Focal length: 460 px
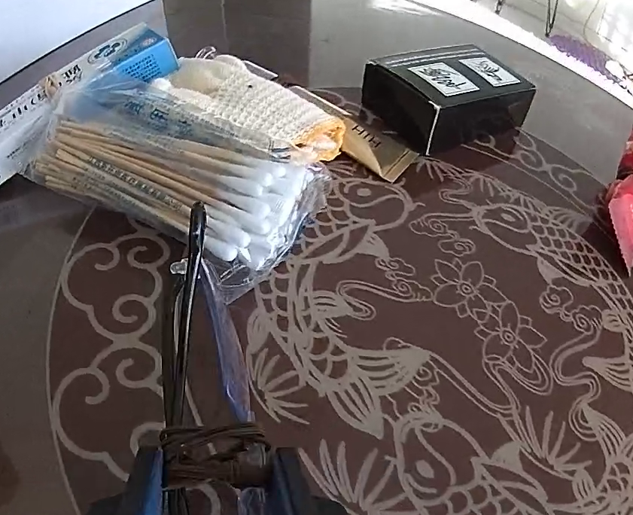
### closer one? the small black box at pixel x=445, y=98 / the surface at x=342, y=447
surface at x=342, y=447

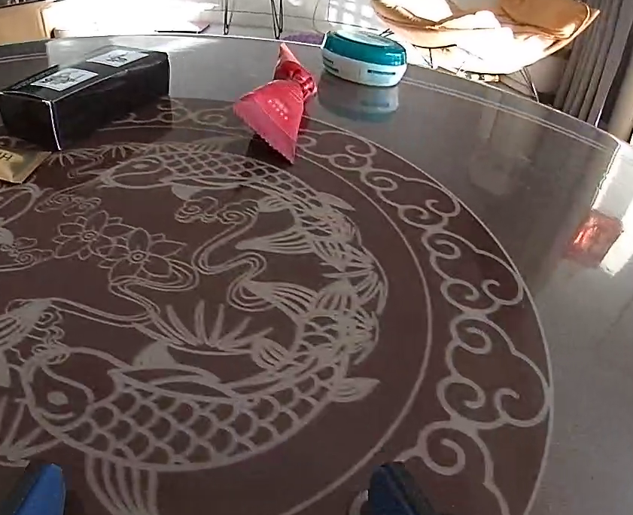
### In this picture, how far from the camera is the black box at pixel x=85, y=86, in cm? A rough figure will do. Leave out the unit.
23

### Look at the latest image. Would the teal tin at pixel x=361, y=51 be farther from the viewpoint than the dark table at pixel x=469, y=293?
yep

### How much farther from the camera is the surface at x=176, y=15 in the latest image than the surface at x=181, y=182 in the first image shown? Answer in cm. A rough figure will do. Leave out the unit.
223

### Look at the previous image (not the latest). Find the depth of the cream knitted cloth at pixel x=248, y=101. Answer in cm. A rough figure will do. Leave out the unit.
21

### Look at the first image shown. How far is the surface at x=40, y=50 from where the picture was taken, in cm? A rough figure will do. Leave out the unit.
32

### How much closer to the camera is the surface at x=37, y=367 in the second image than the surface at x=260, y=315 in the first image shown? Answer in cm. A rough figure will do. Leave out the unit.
5

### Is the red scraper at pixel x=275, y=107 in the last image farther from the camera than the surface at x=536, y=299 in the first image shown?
yep

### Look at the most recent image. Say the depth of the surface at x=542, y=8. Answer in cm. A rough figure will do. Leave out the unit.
166

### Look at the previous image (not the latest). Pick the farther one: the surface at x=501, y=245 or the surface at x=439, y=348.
surface at x=501, y=245

